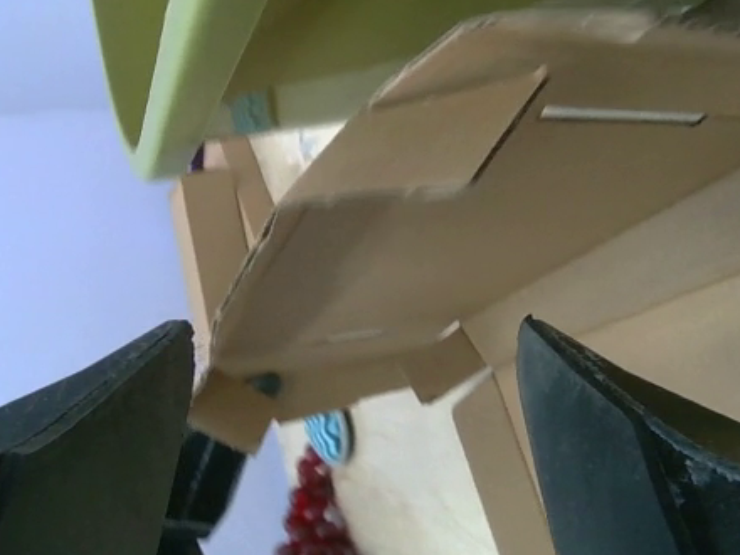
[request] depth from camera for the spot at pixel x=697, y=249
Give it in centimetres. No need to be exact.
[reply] 22cm
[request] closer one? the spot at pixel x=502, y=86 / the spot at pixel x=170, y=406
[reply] the spot at pixel x=502, y=86
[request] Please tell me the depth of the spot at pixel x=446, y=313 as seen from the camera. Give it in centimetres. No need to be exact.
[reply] 32cm
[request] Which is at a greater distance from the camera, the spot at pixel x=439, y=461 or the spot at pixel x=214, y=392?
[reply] the spot at pixel x=439, y=461
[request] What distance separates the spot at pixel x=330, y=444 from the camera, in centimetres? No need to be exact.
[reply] 56cm
